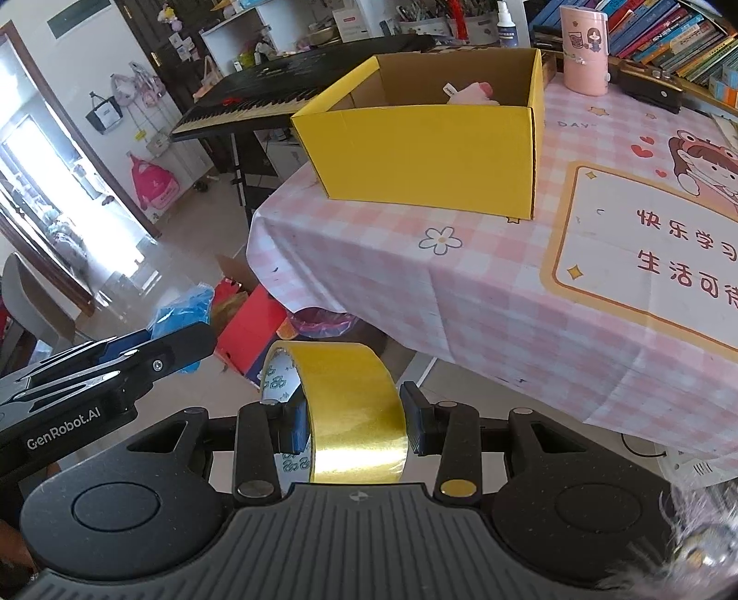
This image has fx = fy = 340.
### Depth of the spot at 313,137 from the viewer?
Roughly 32.7 cm from the viewpoint.

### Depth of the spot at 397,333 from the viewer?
Roughly 46.5 cm from the viewpoint.

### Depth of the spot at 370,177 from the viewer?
Roughly 34.6 cm from the viewpoint.

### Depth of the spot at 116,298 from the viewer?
Roughly 202.1 cm from the viewpoint.

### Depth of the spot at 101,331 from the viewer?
Roughly 187.6 cm from the viewpoint.

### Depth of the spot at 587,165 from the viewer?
Roughly 31.2 cm from the viewpoint.

